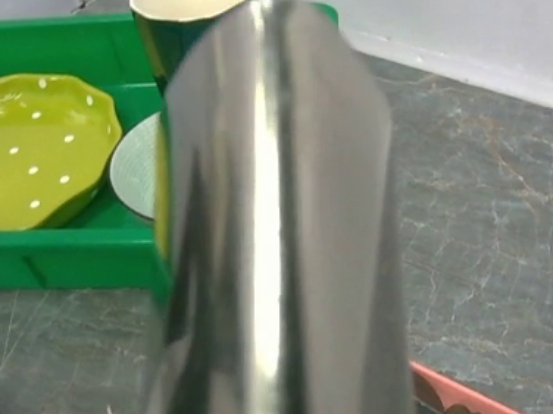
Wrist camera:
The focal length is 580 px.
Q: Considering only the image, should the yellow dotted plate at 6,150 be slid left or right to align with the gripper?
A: Right.
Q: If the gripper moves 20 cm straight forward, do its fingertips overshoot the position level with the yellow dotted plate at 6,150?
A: No.
